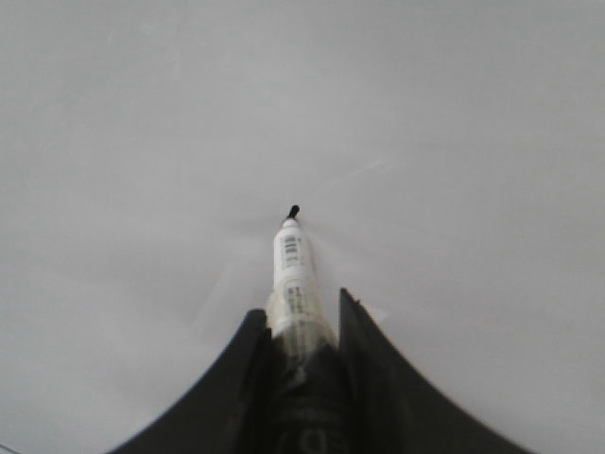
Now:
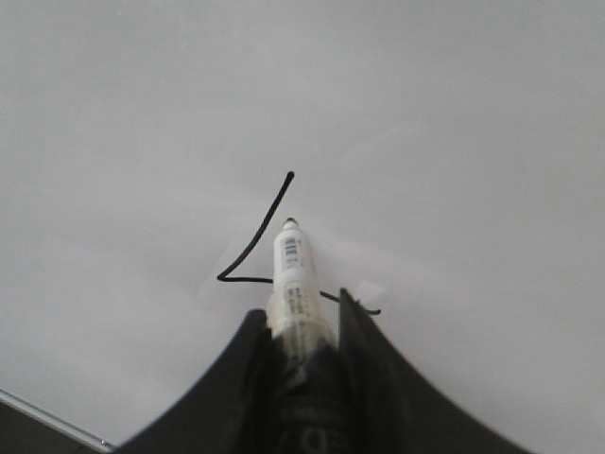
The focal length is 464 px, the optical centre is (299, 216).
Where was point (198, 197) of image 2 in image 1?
[191, 222]
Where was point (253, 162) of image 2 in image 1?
[251, 185]
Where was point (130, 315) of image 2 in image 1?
[122, 347]
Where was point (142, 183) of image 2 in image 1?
[131, 208]
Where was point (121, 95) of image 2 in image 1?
[108, 115]
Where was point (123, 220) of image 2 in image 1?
[112, 247]
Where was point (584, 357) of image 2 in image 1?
out of view
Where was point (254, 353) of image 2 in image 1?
on the gripper
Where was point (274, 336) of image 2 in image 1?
on the gripper
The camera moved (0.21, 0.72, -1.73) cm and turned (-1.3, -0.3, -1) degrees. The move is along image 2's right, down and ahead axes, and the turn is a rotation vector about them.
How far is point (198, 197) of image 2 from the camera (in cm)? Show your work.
Match in image 1: (191, 222)
Lens distortion: small
Corrected for the turn = (191, 222) rotated by (1.3, 0.3, 1) degrees = (194, 210)
Parallax in y = 210 - 197 = 13 px
Pixels from centre = 210 - 216 = -6 px
Depth = (focal length · move down - pixels from centre · move ahead) / parallax = (464 · 0.72 - (-6) · (-1.73)) / 13 = (334.08 - 10.38) / 13 = 323.7 / 13 = 24.9 cm
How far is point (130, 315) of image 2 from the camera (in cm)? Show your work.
Match in image 1: (122, 347)
Lens distortion: small
Corrected for the turn = (122, 347) rotated by (1.3, 0.3, 1) degrees = (124, 332)
Parallax in y = 332 - 315 = 17 px
Pixels from centre = 332 - 216 = 116 px
Depth = (focal length · move down - pixels from centre · move ahead) / parallax = (464 · 0.72 - 116 · (-1.73)) / 17 = (334.08 - (-200.68)) / 17 = 534.76 / 17 = 31.5 cm
